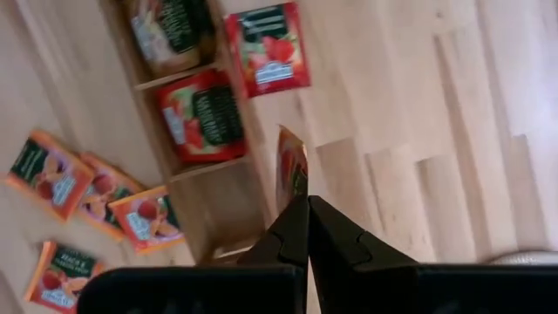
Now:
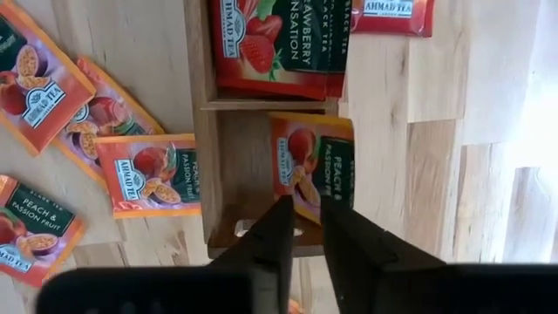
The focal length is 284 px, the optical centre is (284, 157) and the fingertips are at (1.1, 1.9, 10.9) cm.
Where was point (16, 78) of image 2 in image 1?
[45, 176]
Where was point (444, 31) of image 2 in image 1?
[321, 78]
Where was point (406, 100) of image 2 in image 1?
[309, 132]
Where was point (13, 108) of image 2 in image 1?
[46, 196]
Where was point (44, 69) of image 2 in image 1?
[60, 167]
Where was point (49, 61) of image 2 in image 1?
[63, 162]
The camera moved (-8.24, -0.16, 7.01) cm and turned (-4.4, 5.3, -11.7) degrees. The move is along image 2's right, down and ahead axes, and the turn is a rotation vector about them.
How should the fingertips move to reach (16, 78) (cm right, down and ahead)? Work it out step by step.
Same point in image 1: (45, 176)
Lens distortion: small
With the camera's turn undone = (45, 176) rotated by (4.4, -5.3, 11.7) degrees = (-1, 99)
Shift in y = 99 - 78 = 21 px
Pixels from centre = 99 - 157 = -58 px
Depth = (focal length * move down - pixels from centre * move ahead) / shift = (284 * (-0.16) - (-58) * 7.01) / 21 = (-45.44 - (-406.58)) / 21 = 361.14 / 21 = 17.2 cm
Right of the camera ~ -16.5 cm
Down from the camera ~ -4.9 cm
From the fingertips = (right, down, depth) - fingertips = (-16.5, -4.9, 17.2) - (1.1, 1.9, 10.9) = (-17.6, -6.8, 6.3) cm
Would closing now pinch that exact spot? no
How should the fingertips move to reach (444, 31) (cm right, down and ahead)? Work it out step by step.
Same point in image 1: (321, 78)
Lens distortion: small
With the camera's turn undone = (321, 78) rotated by (4.4, -5.3, 11.7) degrees = (313, 62)
Shift in x = 313 - 444 = -131 px
Pixels from centre = 313 - 284 = 29 px
Depth = (focal length * move right - pixels from centre * move ahead) / shift = (284 * (-8.24) - 29 * 7.01) / (-131) = (-2340.16 - 203.29) / (-131) = -2543.45 / (-131) = 19.4 cm
Right of the camera = (x - centre x) * depth / focal length = (444 - 284) * 19.4 / 284 = 10.9 cm
Down from the camera = (y - centre y) * depth / focal length = (31 - 157) * 19.4 / 284 = -8.6 cm
From the fingertips = (right, down, depth) - fingertips = (10.9, -8.6, 19.4) - (1.1, 1.9, 10.9) = (9.8, -10.5, 8.5) cm
Would closing now pinch that exact spot? no
